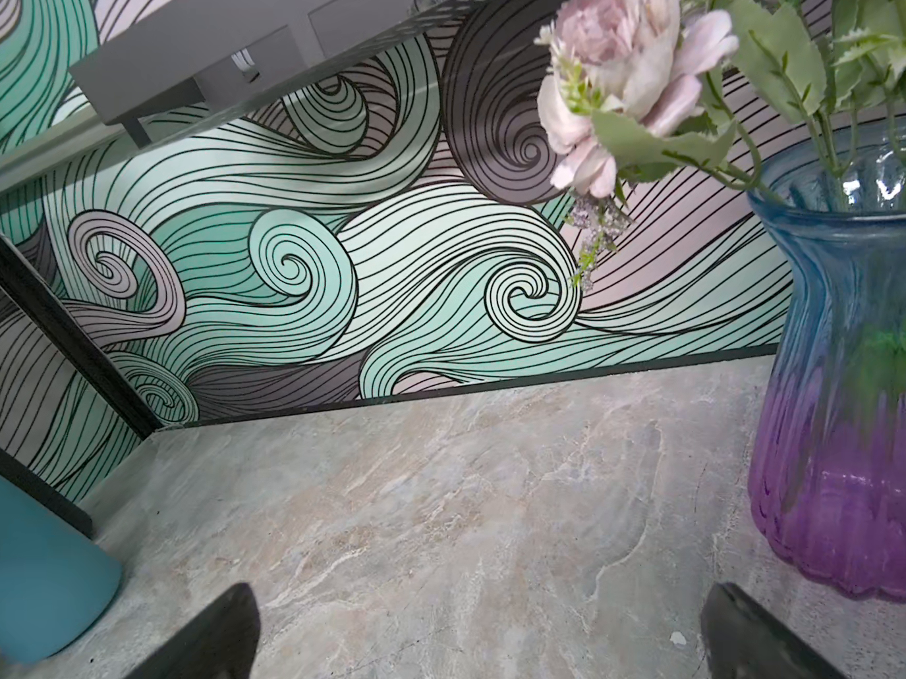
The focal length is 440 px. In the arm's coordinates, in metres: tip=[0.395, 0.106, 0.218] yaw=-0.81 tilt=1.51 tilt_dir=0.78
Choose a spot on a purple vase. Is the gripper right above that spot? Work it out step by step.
Purple vase: pixel (872, 444)
Where the gripper would land: below the picture
Error right in the picture ≈ 0.167 m
Error up in the picture ≈ 0.113 m
Picture right, in the arm's axes = (cos(yaw), sin(yaw)) = (cos(-0.81), sin(-0.81)) = (0.689, -0.724)
Picture up, in the arm's axes = (-sin(yaw), cos(yaw)) = (0.724, 0.689)
Move = error right * picture right + error up * picture up = 0.167 * (0.689, -0.724) + 0.113 * (0.724, 0.689) = (0.197, -0.043) m
Target = tip + move = (0.395, 0.106) + (0.197, -0.043) = (0.592, 0.063) m
Distance to move = sqrt(0.197^2 + (-0.043)^2) = 0.202 m
Lined up (within 0.02 m)? 0.202 >= 0.02, so no
